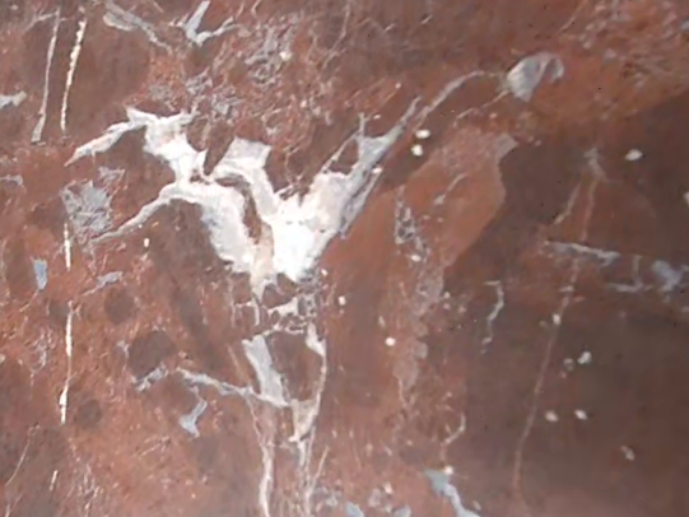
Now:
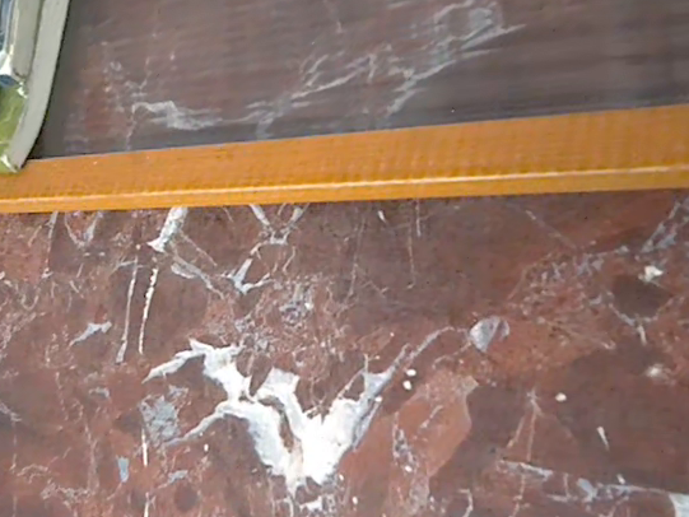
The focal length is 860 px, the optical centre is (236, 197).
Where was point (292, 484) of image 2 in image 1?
[258, 283]
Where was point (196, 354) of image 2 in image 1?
[135, 126]
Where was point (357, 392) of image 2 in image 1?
[348, 163]
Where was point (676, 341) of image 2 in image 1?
out of view
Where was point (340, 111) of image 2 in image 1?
out of view
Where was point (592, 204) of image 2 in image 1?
out of view
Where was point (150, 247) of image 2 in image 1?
out of view
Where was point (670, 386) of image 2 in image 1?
out of view
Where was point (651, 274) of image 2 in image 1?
out of view
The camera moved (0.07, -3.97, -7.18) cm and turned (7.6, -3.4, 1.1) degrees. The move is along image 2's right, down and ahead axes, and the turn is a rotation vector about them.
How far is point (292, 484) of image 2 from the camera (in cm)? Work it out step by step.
In image 1: (258, 283)
Lens distortion: small, but non-square pixels can throw off triangulation
Estimated depth ≈ 28.3 cm
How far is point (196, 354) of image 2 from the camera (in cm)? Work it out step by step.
In image 1: (135, 126)
Lens distortion: small, but non-square pixels can throw off triangulation
Estimated depth ≈ 31.5 cm
